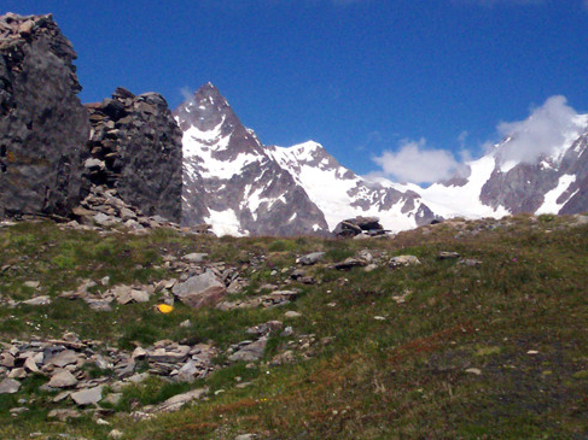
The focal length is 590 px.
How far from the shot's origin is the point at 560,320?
15.5 meters

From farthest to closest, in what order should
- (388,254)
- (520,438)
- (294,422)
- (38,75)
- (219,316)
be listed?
(38,75)
(388,254)
(219,316)
(294,422)
(520,438)

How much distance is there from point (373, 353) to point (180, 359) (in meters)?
5.67

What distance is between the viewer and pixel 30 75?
28.9 metres

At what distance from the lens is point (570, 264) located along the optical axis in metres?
20.9

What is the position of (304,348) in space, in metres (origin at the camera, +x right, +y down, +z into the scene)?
(0.33, 3.83, 17.33)

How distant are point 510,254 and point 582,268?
9.16 feet

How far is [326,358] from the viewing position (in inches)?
642

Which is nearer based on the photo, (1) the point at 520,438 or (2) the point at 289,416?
(1) the point at 520,438

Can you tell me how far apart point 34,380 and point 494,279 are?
46.9 feet

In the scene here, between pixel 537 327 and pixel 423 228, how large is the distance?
69.1 feet

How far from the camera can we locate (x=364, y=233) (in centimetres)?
3423

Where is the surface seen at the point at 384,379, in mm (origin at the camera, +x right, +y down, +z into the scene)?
(2095, 3682, 13446)

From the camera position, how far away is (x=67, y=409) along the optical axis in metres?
14.5

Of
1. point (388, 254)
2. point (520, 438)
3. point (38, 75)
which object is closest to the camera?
point (520, 438)

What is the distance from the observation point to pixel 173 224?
36124mm

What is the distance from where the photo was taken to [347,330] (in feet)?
58.4

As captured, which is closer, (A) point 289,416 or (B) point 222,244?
(A) point 289,416

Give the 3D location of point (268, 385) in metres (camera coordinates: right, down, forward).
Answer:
(-0.65, 4.31, 15.28)

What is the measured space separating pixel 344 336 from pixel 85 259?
37.1ft

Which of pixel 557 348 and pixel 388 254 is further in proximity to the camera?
pixel 388 254

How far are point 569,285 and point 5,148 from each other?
2345 centimetres

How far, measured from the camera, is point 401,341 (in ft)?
53.4
